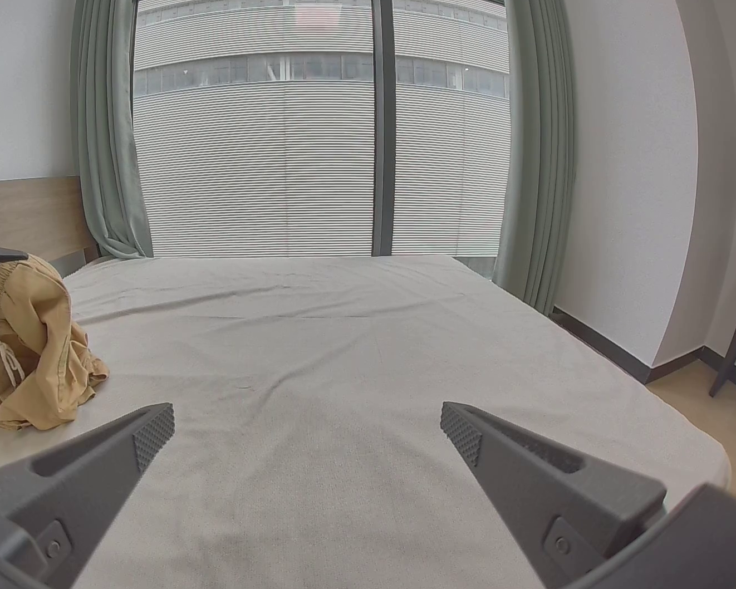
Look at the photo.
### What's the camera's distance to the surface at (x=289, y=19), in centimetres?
107.0 centimetres

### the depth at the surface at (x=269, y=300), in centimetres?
89.9 centimetres

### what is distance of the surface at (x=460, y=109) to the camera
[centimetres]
135.5 centimetres

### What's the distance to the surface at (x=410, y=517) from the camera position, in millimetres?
321 millimetres

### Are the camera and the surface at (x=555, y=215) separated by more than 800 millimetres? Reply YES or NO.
YES

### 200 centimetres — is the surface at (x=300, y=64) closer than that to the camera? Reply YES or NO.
YES

